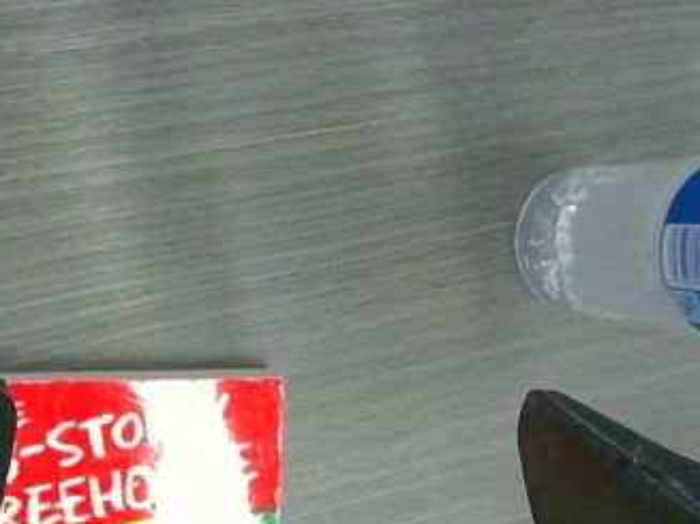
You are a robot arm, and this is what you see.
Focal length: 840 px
Euclidean distance, fingertips → the beverage at (626,242)?
=> 19.2 cm.
